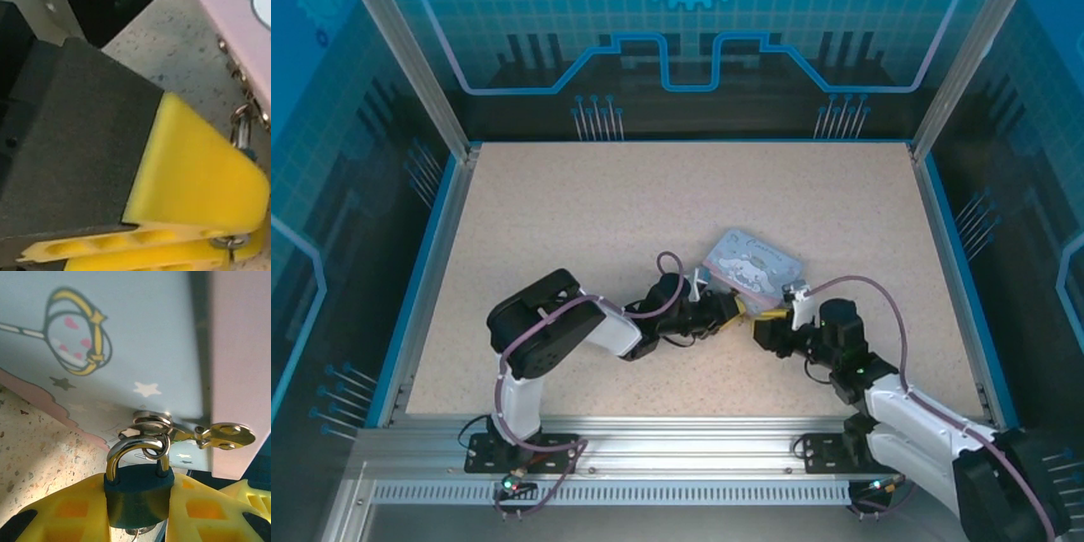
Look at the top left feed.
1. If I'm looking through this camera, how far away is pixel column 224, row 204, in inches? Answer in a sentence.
Measured from the camera, pixel column 224, row 204 is 4.8 in away.
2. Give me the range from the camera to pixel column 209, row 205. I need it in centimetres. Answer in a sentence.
The camera sees pixel column 209, row 205 at a depth of 12.0 cm.
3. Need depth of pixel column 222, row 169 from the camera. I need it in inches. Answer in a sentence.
The range from the camera to pixel column 222, row 169 is 4.9 in.
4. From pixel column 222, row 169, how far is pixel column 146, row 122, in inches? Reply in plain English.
Straight-line distance, pixel column 222, row 169 to pixel column 146, row 122: 0.9 in.
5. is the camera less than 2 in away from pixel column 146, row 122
Nope.
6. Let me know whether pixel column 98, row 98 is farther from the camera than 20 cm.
Nope.
